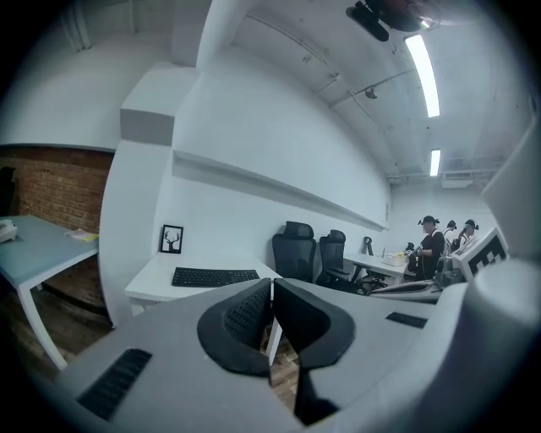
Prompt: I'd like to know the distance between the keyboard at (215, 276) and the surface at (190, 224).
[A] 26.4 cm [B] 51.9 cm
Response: B

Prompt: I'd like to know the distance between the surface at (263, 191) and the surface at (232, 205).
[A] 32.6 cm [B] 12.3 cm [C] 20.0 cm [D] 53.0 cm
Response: A

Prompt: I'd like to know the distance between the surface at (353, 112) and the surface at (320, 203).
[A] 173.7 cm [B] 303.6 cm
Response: A

